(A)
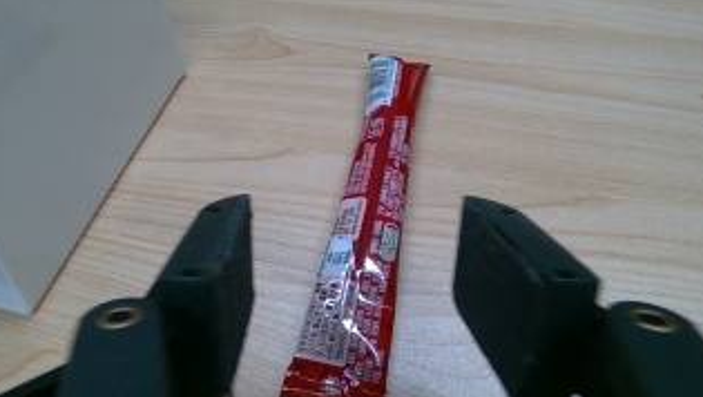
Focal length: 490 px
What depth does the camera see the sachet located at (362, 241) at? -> 15.1 centimetres.
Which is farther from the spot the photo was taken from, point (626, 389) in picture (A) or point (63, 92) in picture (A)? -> Point (63, 92) in picture (A).
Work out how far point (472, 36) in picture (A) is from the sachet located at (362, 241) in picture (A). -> 13.3 centimetres.
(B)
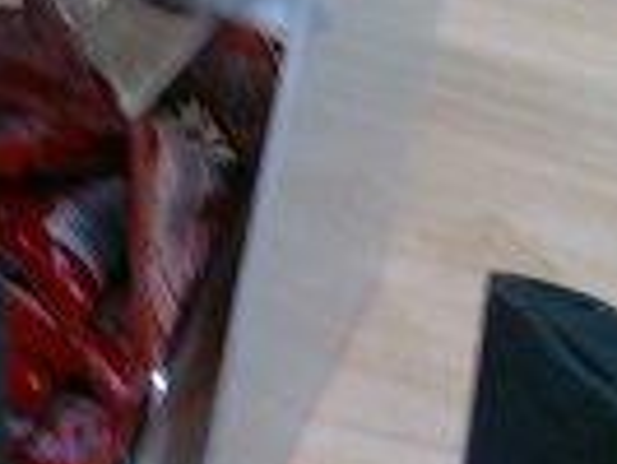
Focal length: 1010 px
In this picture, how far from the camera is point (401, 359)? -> 26.5 centimetres.
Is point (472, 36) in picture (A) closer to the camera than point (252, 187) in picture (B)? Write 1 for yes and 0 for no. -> 0
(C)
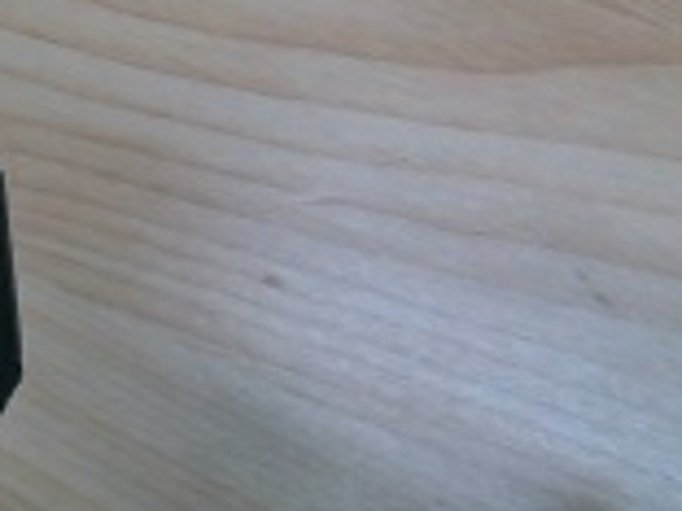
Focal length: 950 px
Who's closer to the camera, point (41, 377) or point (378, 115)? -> Point (41, 377).
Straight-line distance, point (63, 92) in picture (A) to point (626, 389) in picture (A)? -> 16.2 centimetres.
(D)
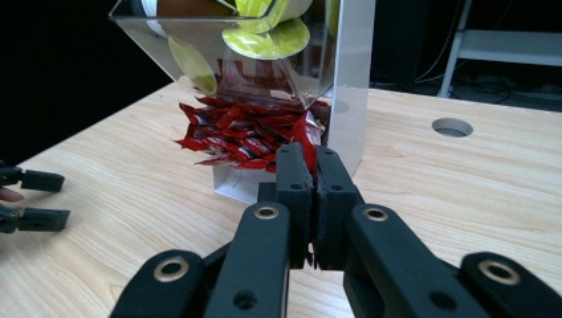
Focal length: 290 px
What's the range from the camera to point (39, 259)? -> 29.2 centimetres.
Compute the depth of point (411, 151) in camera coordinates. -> 35.8 centimetres.
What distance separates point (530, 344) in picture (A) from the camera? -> 7.6 centimetres.
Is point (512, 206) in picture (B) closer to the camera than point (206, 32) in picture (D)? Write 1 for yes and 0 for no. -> 0
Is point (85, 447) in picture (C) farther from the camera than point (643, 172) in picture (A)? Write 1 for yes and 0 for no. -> 0
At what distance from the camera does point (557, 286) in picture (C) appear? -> 14.0 centimetres.
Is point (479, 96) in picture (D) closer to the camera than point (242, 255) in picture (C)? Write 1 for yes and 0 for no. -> 0
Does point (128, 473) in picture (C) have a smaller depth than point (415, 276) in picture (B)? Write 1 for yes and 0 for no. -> 1
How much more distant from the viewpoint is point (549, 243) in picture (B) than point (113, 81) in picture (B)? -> 20.0 centimetres.
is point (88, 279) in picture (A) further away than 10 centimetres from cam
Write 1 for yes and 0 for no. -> 1
